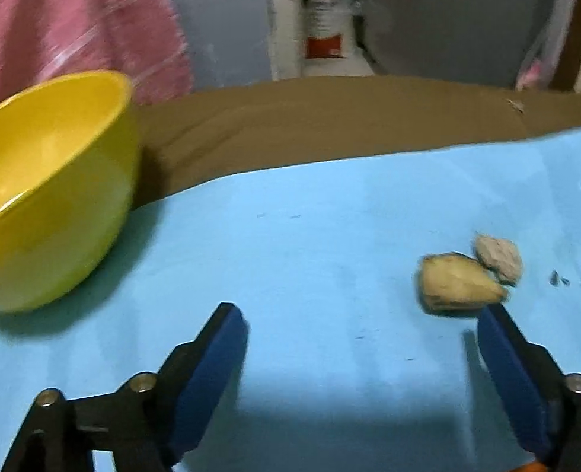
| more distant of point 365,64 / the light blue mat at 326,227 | point 365,64 |
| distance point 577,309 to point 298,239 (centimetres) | 12.2 |
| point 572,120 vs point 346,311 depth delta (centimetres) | 3.8 |
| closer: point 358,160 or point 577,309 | point 577,309 |
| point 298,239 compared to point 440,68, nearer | point 298,239 |
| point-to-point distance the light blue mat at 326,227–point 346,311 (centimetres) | 3.8 |
